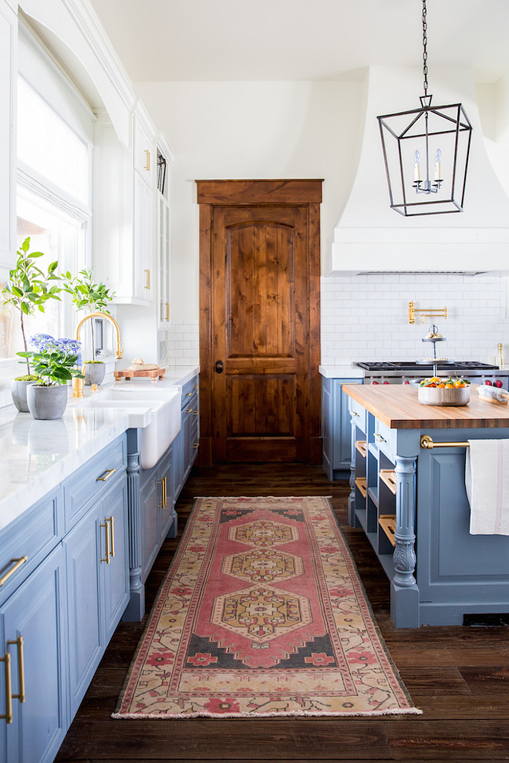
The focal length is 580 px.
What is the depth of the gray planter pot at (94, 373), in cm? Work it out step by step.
Endpoints: (98, 362), (98, 385)
Actual size: about 13.7 cm
Size in pixels = 385 - 362 = 23 px
Depth = focal length * actual size / size in pixels = 580 * 13.7 / 23 = 345.5 cm
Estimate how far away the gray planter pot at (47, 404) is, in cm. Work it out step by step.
Endpoints: (27, 401), (67, 401)
Actual size: about 15.5 cm
Size in pixels = 67 - 27 = 40 px
Depth = focal length * actual size / size in pixels = 580 * 15.5 / 40 = 224.8 cm
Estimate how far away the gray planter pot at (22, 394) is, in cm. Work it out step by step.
Endpoints: (23, 380), (23, 412)
Actual size: about 13.8 cm
Size in pixels = 412 - 380 = 32 px
Depth = focal length * actual size / size in pixels = 580 * 13.8 / 32 = 250.1 cm
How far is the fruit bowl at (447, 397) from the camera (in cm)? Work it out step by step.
Endpoints: (417, 396), (470, 395)
Actual size: about 24.3 cm
Size in pixels = sqrt((470 - 417)^2 + (396 - 395)^2) = 53 px
Depth = focal length * actual size / size in pixels = 580 * 24.3 / 53 = 265.9 cm
